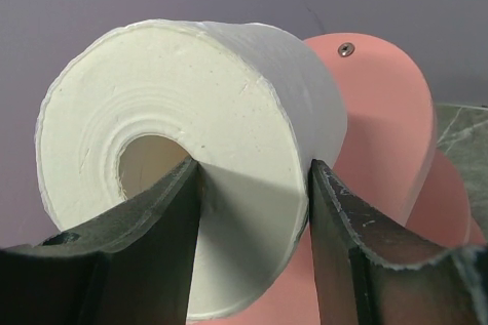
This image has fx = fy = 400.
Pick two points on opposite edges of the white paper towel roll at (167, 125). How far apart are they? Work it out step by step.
Actual size ≈ 9.6 cm
Opposite edges: (73, 59), (305, 222)
Apparent size = √((305 - 73)² + (222 - 59)²) = 284 px
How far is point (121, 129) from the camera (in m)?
0.137
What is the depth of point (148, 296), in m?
0.076
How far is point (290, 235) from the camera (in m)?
0.129
